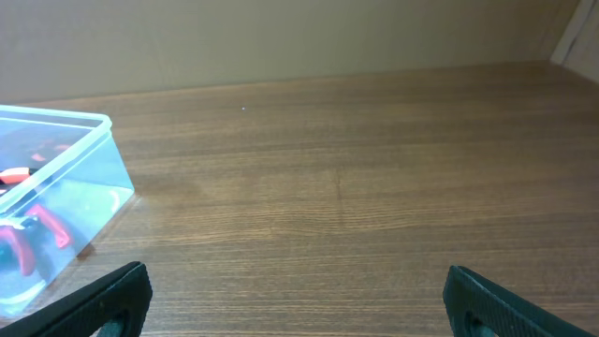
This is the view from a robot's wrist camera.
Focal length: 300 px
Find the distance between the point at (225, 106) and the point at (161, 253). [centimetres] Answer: Around 30.5 centimetres.
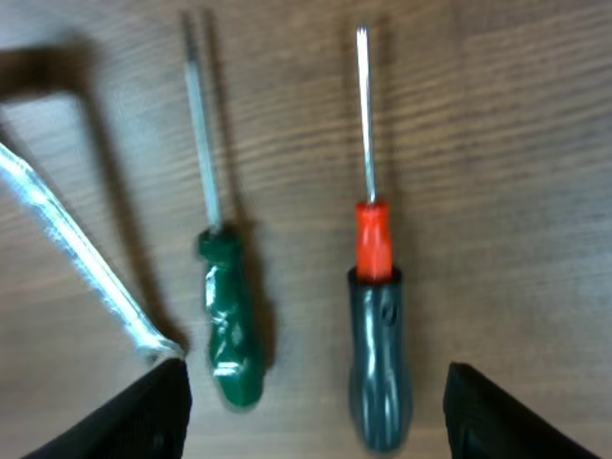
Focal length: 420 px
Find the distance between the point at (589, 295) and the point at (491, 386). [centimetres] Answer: Around 8.3 centimetres.
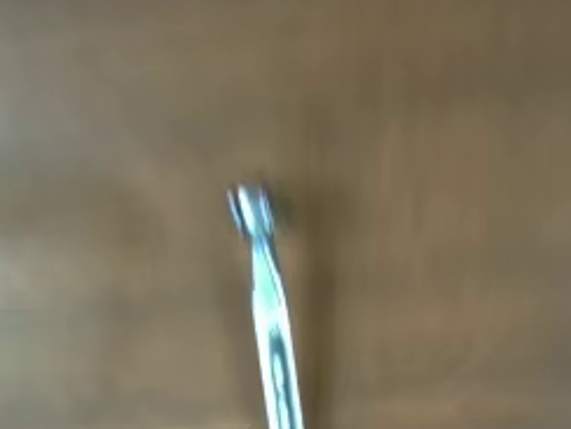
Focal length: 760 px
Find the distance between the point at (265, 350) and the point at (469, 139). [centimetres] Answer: Around 9.2 centimetres.
